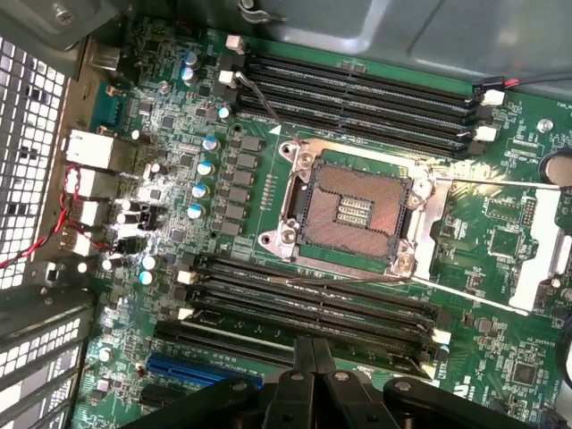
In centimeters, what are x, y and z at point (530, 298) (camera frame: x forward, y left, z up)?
(15.9, -11.2, -3.7)

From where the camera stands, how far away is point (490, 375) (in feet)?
0.685

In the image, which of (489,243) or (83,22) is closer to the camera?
(83,22)

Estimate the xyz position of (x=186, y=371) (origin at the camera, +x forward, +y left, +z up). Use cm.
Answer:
(20.8, 5.9, -9.1)

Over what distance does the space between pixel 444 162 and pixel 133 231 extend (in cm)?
19.4

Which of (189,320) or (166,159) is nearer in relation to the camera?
(189,320)

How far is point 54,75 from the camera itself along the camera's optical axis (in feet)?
0.568

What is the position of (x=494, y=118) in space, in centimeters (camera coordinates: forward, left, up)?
(20.8, -12.5, 6.0)

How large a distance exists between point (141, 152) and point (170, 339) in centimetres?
11.5

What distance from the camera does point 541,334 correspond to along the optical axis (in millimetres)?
207

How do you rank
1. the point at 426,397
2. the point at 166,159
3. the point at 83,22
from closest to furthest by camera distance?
1. the point at 426,397
2. the point at 83,22
3. the point at 166,159

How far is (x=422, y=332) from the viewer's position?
0.202 m

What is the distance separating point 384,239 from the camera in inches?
8.25

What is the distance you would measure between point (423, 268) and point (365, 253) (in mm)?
33

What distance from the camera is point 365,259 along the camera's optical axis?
0.696 ft

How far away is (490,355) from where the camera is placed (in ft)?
0.685

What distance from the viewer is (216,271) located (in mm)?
215

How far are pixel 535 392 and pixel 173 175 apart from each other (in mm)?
254

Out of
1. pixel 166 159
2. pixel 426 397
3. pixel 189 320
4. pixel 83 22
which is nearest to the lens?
pixel 426 397

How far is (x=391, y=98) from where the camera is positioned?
0.683 ft

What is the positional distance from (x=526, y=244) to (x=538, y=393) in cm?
8.9

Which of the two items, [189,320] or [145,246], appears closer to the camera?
[189,320]

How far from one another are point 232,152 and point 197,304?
9.4cm
